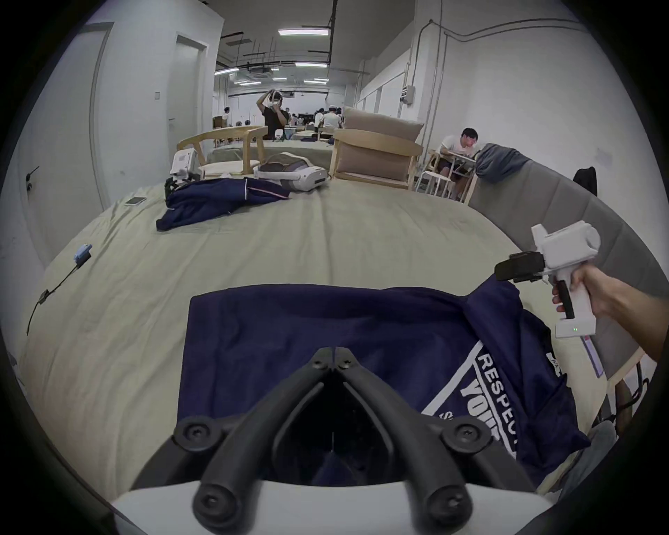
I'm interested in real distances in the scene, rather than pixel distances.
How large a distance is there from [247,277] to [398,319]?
24.0cm

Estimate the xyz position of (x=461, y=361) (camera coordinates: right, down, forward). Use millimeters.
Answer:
(181, 133, 226)

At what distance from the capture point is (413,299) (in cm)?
26.6

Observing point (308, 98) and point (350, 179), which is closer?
point (350, 179)

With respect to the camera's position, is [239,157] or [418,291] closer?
[418,291]

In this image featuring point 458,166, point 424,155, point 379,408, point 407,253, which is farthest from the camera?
point 424,155

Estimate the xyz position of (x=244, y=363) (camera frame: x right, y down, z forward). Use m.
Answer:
(-0.101, 0.107, 0.191)

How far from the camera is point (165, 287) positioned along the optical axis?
0.840 feet

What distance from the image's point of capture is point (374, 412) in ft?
0.203

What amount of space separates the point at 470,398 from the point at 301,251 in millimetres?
365

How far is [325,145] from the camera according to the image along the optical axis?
6.418 feet

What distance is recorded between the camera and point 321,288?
0.256 meters

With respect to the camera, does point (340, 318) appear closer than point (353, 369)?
No

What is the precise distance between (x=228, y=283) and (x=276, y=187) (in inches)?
15.65

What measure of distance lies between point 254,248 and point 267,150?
5.555 ft

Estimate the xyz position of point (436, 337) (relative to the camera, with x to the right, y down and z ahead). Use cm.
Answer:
(14.5, 9.9, 24.9)

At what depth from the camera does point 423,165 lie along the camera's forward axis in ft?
10.102

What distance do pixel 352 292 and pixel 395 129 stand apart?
0.971m

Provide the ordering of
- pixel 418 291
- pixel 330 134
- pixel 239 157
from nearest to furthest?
pixel 418 291, pixel 239 157, pixel 330 134

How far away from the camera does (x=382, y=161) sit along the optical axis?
99.6cm

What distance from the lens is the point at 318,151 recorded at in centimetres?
163.0

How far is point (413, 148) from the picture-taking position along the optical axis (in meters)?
0.899

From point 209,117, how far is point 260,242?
3.705 m
